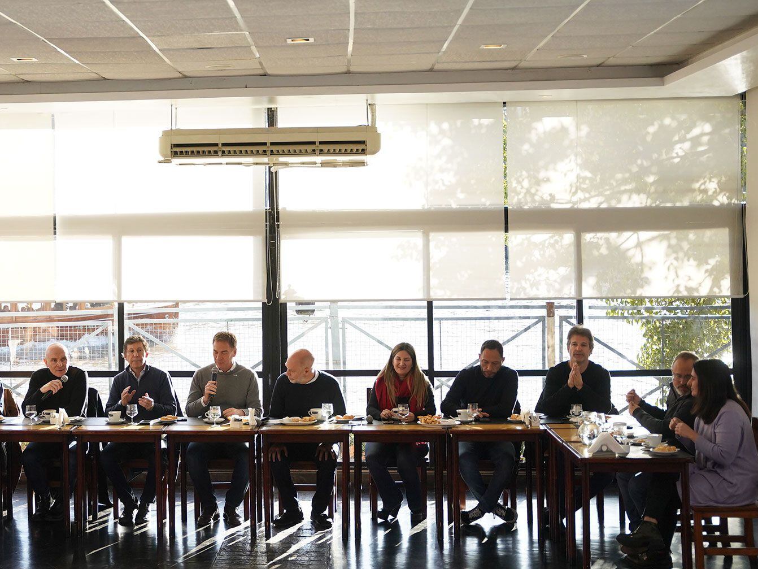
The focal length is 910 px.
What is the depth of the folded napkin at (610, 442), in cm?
498.8
